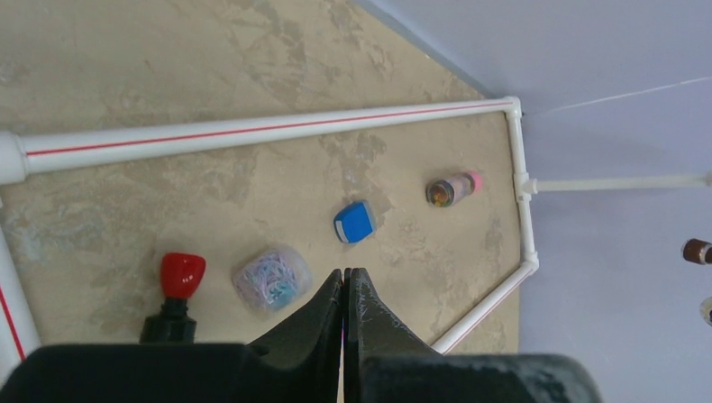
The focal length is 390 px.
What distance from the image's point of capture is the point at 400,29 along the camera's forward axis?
0.60 metres

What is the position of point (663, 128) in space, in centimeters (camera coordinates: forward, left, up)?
(76.7, -63.3, 15.0)

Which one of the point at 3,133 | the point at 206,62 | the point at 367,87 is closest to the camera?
the point at 3,133

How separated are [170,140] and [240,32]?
0.15m

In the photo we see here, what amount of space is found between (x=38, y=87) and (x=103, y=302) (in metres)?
0.17

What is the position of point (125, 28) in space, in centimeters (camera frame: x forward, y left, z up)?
(33.2, 19.2, 14.4)

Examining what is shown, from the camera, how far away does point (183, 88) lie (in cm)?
36.3

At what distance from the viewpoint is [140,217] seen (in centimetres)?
33.1

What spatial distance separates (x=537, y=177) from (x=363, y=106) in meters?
0.60

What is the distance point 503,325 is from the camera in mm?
816

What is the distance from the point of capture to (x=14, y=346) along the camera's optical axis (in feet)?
0.83

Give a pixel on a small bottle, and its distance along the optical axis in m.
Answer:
(452, 187), 0.609 m

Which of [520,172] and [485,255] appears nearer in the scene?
[485,255]

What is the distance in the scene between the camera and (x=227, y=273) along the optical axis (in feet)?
1.26

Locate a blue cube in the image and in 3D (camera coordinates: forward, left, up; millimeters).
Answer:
(353, 222), at (485, 2, -26)

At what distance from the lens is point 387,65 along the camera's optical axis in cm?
57.8

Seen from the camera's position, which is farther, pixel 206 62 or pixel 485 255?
pixel 485 255

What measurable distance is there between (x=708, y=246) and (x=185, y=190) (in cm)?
72.4

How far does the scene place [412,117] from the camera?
58.7 cm
